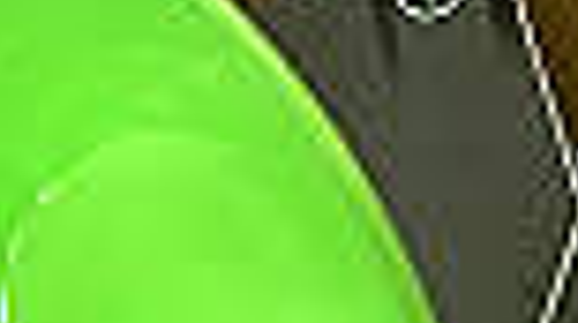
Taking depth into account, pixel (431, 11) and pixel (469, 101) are seven centimetres apart.
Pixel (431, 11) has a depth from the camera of forty-nine centimetres.
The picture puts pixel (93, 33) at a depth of sixteen centimetres.
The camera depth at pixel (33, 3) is sixteen centimetres.
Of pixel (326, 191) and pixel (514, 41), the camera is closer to pixel (326, 191).
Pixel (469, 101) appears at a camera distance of forty-seven centimetres.
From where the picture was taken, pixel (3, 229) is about eighteen centimetres away.
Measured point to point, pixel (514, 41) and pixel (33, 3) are thirty-seven centimetres apart.
